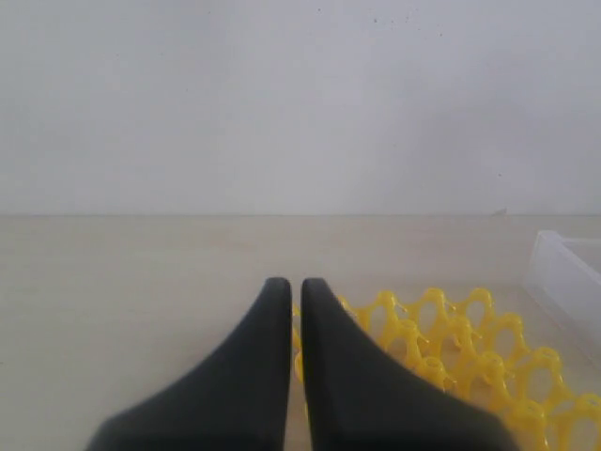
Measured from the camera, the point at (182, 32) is 586 millimeters away.
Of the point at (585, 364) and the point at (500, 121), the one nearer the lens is the point at (585, 364).
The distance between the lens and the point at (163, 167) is 673 millimeters.
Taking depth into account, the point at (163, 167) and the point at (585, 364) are 556 millimeters apart.
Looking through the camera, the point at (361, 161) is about 686 millimeters away.
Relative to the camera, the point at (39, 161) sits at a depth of 661 millimeters.
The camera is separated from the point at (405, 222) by 703 millimeters.
